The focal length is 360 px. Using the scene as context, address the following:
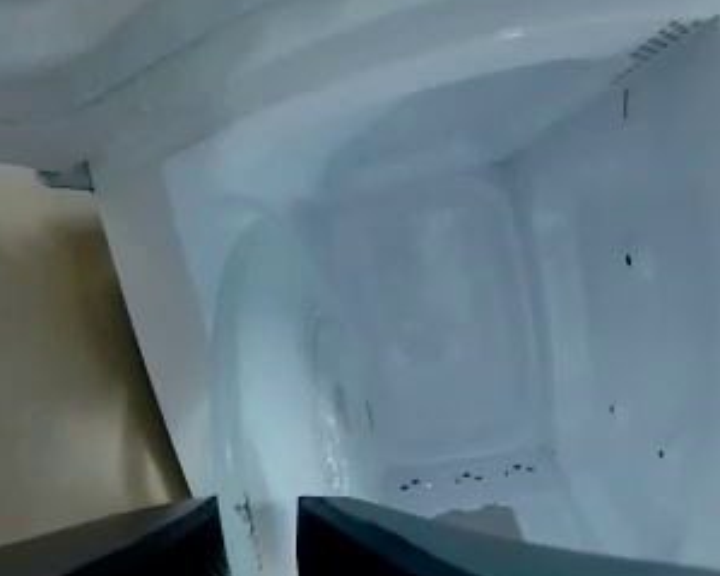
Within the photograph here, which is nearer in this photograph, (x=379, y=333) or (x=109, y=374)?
(x=109, y=374)

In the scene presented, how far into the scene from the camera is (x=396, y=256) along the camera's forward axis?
0.338 metres

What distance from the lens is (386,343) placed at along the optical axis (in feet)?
1.143

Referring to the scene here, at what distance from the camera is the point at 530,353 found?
1.142 feet

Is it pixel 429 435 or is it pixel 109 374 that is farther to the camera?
pixel 429 435

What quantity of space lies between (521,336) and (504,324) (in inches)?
0.80

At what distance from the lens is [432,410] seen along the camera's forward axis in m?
0.360

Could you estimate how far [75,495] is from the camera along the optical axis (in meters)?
0.084

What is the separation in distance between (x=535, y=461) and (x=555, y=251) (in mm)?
204

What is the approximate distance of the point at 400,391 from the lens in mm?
354

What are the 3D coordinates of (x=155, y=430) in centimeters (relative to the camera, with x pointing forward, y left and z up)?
(13.0, 8.4, -6.0)

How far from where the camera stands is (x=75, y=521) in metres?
0.081

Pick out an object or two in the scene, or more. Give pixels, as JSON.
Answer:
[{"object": "glass plate", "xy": [268, 379]}]

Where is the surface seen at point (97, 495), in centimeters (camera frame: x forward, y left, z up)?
(9.3, 8.8, -7.3)

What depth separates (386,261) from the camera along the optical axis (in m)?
0.338

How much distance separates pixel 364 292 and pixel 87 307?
252 mm
